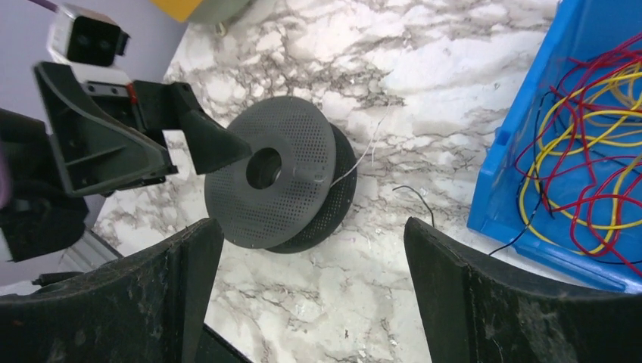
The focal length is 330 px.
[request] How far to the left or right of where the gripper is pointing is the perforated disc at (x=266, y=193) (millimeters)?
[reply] Should be 63 millimeters to the left.
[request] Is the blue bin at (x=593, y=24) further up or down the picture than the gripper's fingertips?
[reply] The blue bin at (x=593, y=24) is further up in the picture.
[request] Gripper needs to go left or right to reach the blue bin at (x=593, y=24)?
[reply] Right.
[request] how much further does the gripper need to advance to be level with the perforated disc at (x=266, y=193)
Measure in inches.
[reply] Roughly 6 inches ahead of the tips.
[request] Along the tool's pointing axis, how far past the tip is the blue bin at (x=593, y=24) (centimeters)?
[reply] 21 centimeters along the approach axis.
